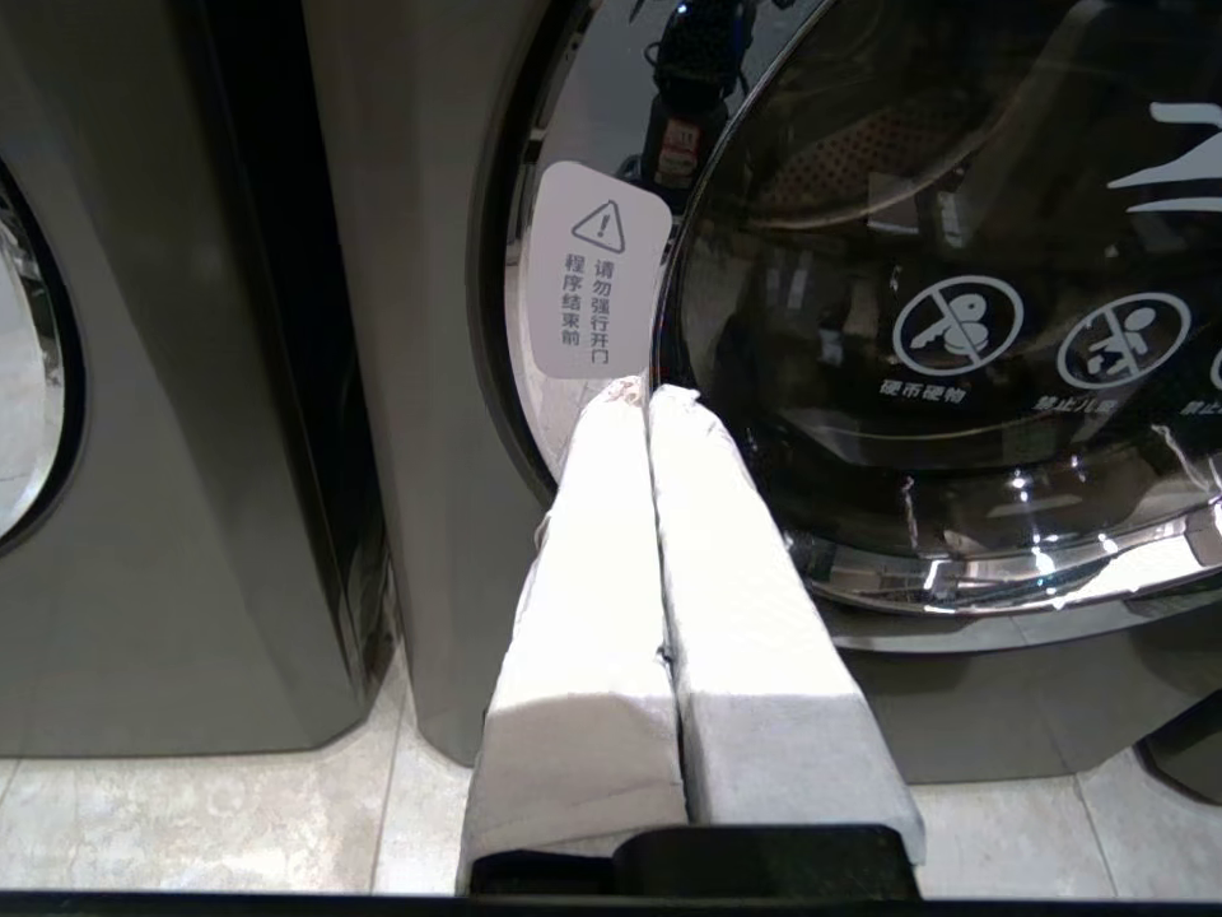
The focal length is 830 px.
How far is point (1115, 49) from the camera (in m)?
0.276
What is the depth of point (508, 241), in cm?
32.3
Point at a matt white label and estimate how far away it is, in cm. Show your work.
Location: (598, 231)
Endpoints: (526, 264), (657, 284)
Size in the image = √((657 − 526)² + (284 − 264)²) = 133 px
Real size ≈ 5.2 cm
Depth = focal length × real size ÷ size in the image = 830 × 5.2 ÷ 133 = 32.5 cm
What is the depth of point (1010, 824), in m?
0.787
